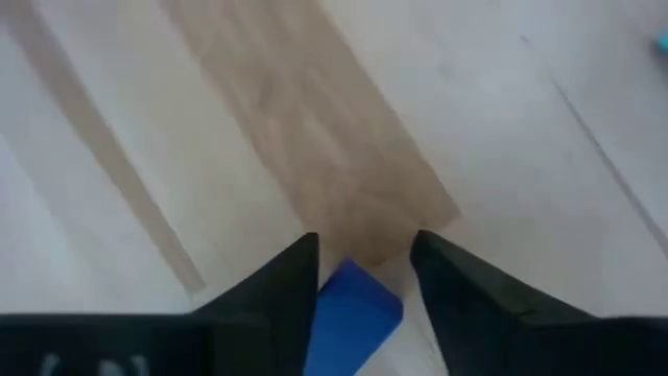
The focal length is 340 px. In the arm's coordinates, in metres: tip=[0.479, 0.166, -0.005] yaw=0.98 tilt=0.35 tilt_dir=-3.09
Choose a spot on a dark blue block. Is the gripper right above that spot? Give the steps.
Dark blue block: pixel (355, 307)
Going straight down, the gripper lands at: (372, 248)
Offset right in the picture ≈ -0.003 m
Offset up in the picture ≈ -0.013 m
Picture right, in the arm's axes = (cos(yaw), sin(yaw)) = (cos(0.98), sin(0.98)) = (0.557, 0.830)
Picture up, in the arm's axes = (-sin(yaw), cos(yaw)) = (-0.830, 0.557)
Move = offset right × picture right + offset up × picture up = -0.003 × (0.557, 0.830) + (-0.013) × (-0.830, 0.557) = (0.009, -0.010) m
New position = tip + move = (0.479, 0.166) + (0.009, -0.010) = (0.488, 0.156) m
Distance to move = √(0.009² + (-0.010)²) = 0.013 m
Lined up (within 0.02 m)? 0.013 < 0.02, so yes
